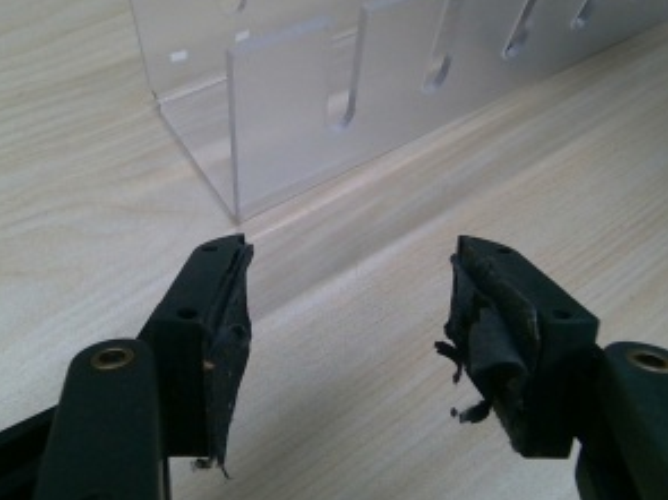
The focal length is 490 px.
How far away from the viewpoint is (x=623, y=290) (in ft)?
0.575

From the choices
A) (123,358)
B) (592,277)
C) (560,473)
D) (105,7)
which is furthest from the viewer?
(105,7)

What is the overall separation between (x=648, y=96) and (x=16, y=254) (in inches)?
10.63

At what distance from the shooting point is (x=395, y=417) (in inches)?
5.57

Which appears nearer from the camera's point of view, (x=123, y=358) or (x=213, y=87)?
(x=123, y=358)

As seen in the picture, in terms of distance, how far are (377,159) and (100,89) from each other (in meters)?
0.114

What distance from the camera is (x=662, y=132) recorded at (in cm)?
22.1

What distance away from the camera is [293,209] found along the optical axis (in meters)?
0.174

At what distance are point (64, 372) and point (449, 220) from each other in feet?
0.442

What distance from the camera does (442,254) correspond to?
17.3cm

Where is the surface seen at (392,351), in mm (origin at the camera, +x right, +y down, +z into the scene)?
(18, 31, 151)

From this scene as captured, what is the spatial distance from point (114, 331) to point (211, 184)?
6.1cm

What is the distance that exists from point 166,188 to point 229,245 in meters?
0.086

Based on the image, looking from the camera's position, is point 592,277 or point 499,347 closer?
point 499,347

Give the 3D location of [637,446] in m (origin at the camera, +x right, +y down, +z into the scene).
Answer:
(0.035, 0.023, 0.059)

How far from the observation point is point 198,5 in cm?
16.5

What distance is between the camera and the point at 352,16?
0.211 meters

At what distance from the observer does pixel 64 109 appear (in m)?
0.184

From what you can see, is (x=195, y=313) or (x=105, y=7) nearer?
(x=195, y=313)

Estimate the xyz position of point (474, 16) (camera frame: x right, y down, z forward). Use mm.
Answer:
(43, -71, 152)

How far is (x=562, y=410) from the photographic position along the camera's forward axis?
0.078 metres

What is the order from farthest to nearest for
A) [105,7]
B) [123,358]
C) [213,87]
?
[105,7] → [213,87] → [123,358]

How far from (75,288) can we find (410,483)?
0.114m
